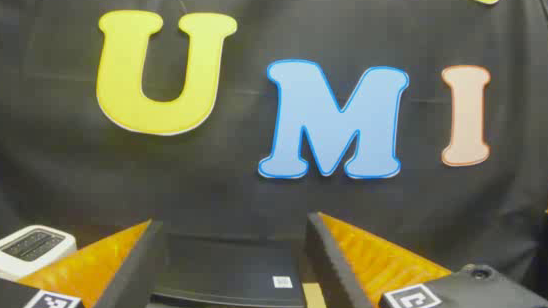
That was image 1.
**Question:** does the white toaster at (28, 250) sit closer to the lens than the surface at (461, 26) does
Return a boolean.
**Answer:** True

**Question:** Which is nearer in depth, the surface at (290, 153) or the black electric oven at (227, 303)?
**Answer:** black electric oven at (227, 303)

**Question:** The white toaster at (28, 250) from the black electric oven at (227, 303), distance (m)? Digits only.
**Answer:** 0.410

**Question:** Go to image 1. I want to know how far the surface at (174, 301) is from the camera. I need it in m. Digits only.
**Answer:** 0.438

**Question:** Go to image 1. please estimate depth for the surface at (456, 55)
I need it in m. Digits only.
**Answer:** 0.765

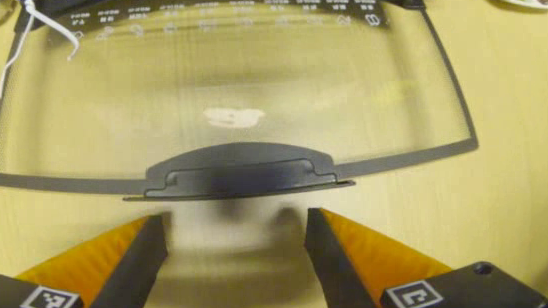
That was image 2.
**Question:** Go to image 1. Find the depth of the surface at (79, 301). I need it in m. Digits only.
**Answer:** 0.076

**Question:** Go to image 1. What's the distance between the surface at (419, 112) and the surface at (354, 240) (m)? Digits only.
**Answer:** 0.737

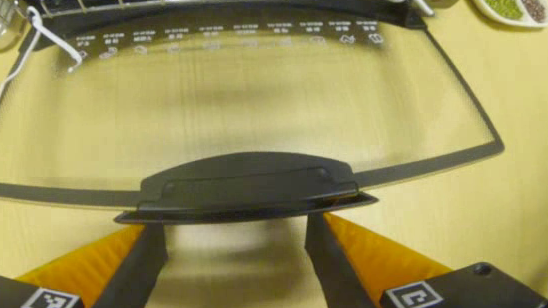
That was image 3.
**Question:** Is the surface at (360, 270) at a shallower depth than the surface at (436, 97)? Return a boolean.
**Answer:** True

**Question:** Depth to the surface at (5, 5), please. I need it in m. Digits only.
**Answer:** 0.152

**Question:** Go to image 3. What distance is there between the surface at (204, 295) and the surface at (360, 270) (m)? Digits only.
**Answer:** 0.116

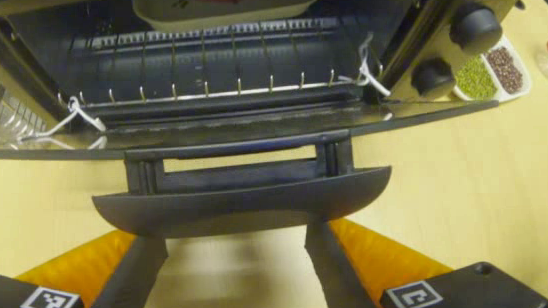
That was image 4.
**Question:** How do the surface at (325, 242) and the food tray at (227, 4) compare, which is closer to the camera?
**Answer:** surface at (325, 242)

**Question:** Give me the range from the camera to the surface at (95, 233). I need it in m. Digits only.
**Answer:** 0.226

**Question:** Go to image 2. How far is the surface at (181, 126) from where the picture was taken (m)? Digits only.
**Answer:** 0.180

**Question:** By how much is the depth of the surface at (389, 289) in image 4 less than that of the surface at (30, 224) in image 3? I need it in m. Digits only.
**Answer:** 0.080

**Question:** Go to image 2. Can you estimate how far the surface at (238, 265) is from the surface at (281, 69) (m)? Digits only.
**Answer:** 0.137

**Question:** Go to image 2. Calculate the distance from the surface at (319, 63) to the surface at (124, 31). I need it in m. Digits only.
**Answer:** 0.133

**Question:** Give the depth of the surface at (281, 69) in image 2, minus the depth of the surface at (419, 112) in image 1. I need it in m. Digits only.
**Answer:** -0.579

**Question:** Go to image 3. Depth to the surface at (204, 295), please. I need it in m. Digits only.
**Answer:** 0.180

